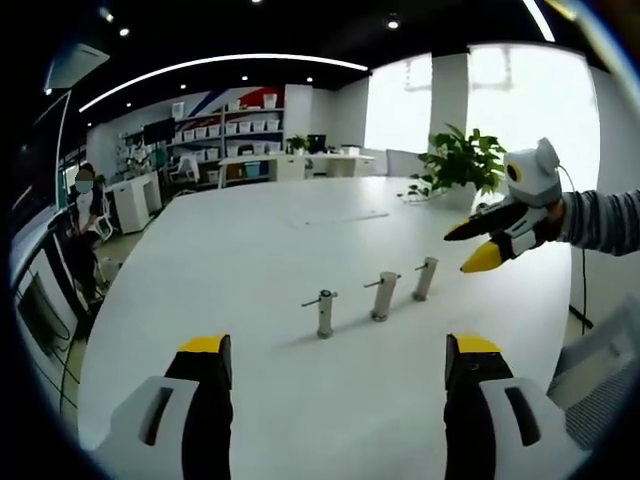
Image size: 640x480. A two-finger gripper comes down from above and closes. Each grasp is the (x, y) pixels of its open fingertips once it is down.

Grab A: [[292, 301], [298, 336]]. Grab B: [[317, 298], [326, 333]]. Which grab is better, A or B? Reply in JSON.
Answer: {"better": "B", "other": "misses"}

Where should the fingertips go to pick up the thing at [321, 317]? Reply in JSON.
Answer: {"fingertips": [[297, 314], [351, 313]]}

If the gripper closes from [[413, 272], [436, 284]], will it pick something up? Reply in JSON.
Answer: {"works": true}

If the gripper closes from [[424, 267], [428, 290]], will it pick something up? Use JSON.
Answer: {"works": true}

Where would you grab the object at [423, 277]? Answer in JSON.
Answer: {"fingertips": [[410, 276], [440, 280]]}

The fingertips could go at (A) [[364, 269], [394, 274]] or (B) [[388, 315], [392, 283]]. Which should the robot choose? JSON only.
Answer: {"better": "B", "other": "misses"}

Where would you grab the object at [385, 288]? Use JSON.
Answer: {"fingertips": [[361, 292], [402, 300]]}

